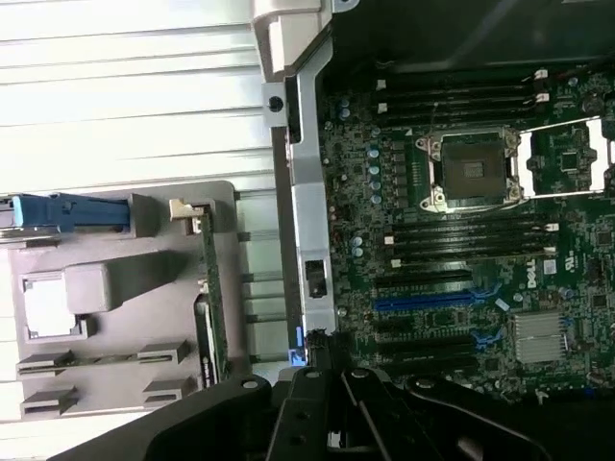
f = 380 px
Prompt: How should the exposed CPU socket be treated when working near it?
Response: Avoid touching its contacts

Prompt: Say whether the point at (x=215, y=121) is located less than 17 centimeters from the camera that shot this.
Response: No

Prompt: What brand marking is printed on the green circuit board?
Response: The word DELL is printed on it in white.

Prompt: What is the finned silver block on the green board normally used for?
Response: Drawing heat away from a chip

